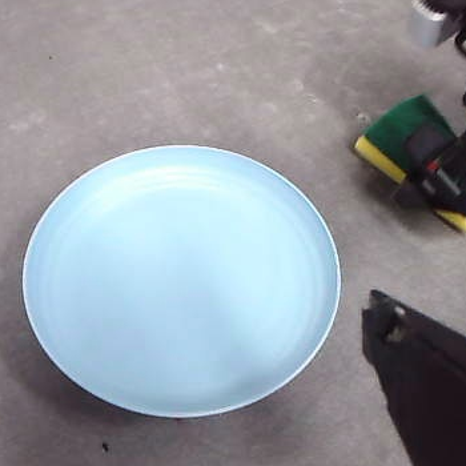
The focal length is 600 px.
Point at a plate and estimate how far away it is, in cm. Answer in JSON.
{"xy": [180, 277], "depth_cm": 40.1}
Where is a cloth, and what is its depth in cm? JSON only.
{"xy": [420, 128], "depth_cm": 40.4}
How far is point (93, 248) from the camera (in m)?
0.415
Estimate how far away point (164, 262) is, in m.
0.408
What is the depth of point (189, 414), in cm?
32.4
